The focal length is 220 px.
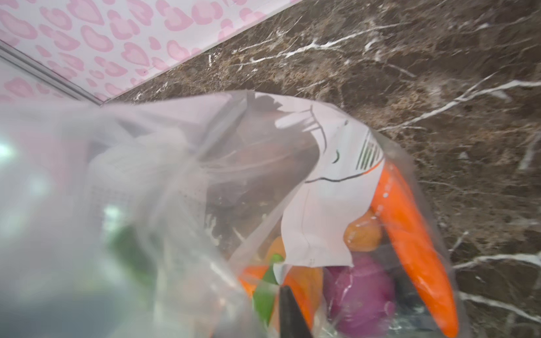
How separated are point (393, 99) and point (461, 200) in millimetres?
141

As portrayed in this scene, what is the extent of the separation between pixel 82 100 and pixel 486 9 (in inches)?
39.53

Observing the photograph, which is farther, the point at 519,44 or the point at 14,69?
the point at 14,69

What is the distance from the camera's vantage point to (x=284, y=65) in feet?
1.38

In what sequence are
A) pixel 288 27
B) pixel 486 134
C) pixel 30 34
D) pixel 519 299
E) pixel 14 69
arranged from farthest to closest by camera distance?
pixel 14 69 → pixel 30 34 → pixel 288 27 → pixel 486 134 → pixel 519 299

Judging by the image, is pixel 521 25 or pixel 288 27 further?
pixel 288 27

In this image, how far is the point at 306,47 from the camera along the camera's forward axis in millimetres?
411

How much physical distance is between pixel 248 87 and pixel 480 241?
39.8 cm

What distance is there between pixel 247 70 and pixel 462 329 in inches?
18.60

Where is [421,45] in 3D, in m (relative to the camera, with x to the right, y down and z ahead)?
(0.208, -0.160, 0.319)

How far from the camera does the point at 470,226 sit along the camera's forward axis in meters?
0.23

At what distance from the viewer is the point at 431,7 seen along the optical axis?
332 mm

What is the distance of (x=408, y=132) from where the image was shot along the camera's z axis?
289 mm

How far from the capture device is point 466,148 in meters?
0.26

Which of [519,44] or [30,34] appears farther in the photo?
[30,34]

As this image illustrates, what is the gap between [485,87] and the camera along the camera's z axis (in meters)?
0.27

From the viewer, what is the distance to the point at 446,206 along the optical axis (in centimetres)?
24.8

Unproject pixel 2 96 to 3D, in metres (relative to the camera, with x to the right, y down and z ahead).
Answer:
(-0.726, -0.184, 0.567)

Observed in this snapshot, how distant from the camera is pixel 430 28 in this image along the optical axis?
322 millimetres

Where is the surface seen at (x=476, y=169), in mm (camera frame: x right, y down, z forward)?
(220, 1, 248)

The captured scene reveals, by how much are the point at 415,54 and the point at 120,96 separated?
30.27 inches

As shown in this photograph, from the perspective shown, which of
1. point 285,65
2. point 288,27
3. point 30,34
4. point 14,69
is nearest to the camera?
point 285,65

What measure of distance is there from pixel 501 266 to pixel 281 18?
49.3 centimetres
